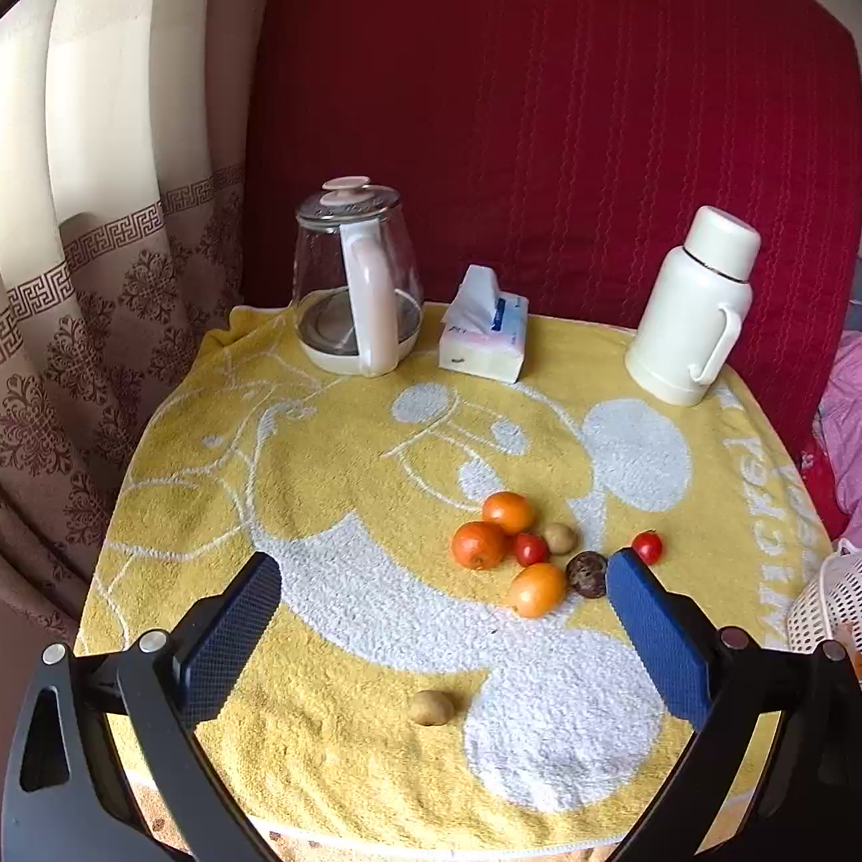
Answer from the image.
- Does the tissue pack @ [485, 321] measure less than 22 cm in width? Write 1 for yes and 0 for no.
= 1
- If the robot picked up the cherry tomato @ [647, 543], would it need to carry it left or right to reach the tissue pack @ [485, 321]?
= left
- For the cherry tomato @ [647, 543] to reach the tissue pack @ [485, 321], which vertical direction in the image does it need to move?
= up
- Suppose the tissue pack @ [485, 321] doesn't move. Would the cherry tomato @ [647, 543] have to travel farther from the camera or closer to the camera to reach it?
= farther
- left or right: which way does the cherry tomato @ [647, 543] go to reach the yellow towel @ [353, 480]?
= left
